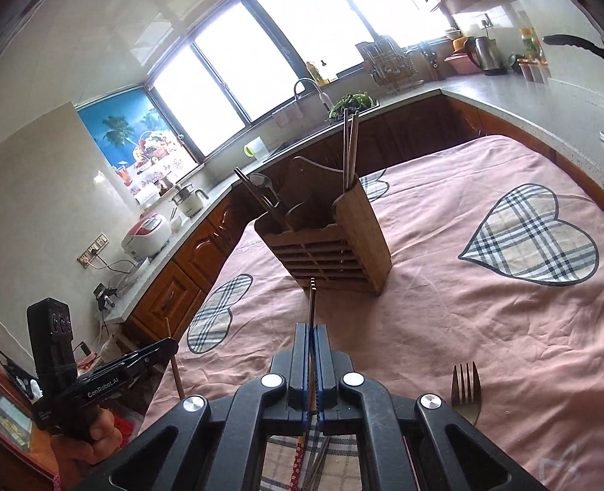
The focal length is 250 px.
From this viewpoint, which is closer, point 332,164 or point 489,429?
point 489,429

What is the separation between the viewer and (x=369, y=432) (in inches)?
2.09

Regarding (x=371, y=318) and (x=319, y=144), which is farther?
(x=319, y=144)

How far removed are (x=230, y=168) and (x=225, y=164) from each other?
0.071 m

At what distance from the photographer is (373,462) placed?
1.67 inches

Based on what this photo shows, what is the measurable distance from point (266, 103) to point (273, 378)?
229.7 centimetres

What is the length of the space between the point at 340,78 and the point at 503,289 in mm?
1807

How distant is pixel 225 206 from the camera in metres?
1.581

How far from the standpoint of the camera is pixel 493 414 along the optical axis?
124mm

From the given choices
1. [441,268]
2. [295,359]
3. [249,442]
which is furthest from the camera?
[441,268]

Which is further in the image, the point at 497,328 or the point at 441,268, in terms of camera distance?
the point at 441,268

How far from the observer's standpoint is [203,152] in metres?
2.377

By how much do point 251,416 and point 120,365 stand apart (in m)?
0.173

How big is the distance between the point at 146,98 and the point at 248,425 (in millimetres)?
2907

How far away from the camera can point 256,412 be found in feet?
0.205

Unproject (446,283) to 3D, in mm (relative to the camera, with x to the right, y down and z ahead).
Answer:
(173, 42, 263)

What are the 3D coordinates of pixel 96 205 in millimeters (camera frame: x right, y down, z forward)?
(-1387, -305, 1268)

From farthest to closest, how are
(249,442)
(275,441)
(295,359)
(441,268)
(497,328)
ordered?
(441,268)
(275,441)
(497,328)
(295,359)
(249,442)

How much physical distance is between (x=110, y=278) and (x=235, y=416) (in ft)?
5.546

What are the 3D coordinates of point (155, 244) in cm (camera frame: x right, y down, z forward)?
(-82.6, -2.2, 126.0)

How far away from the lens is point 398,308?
27.6cm

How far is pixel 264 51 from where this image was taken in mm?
1641

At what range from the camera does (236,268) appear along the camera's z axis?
2.000 ft
